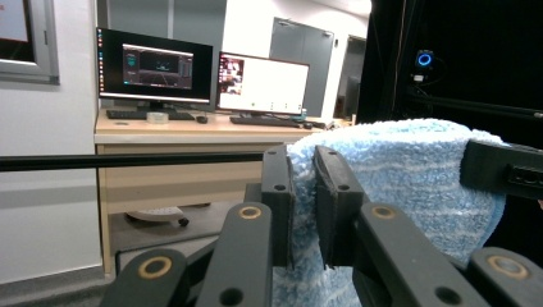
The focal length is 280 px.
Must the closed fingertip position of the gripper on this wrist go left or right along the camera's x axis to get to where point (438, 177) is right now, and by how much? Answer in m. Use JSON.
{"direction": "right", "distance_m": 0.070}

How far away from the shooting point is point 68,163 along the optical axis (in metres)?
0.867

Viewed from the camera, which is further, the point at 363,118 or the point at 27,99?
the point at 363,118

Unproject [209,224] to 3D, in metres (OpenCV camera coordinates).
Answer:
(-0.418, 0.490, 1.896)

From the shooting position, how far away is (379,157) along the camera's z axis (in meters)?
0.122

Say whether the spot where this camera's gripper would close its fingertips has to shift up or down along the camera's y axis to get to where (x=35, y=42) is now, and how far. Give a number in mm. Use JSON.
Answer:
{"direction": "up", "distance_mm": 392}

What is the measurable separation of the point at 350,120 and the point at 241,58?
109.5 cm

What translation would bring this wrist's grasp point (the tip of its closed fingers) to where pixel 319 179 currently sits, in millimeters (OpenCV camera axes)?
(6, 2, -20)

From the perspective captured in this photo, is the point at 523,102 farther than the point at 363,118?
No

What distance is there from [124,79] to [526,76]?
6.096 ft

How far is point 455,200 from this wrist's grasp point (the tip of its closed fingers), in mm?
83

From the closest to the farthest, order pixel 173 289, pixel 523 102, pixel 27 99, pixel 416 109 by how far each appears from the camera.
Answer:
pixel 173 289 < pixel 27 99 < pixel 523 102 < pixel 416 109

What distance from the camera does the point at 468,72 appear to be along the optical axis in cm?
130.4

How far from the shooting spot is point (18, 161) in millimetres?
807

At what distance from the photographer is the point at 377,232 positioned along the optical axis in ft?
0.204

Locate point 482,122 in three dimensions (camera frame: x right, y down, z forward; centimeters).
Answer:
(95.6, -14.0, 124.1)

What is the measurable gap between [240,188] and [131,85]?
32.71 inches

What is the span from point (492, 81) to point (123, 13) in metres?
1.925

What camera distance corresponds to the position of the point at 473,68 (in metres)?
1.281

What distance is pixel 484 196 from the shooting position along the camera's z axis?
0.450 feet

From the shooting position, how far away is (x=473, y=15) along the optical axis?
1272 millimetres

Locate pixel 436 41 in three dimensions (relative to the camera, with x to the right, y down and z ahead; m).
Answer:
(0.844, -0.570, 1.403)

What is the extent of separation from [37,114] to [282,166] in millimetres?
1283

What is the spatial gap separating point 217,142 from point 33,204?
786mm

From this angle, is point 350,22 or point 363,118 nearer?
point 363,118

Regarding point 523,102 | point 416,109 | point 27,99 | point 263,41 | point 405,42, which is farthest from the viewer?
point 263,41

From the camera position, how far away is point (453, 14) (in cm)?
134.7
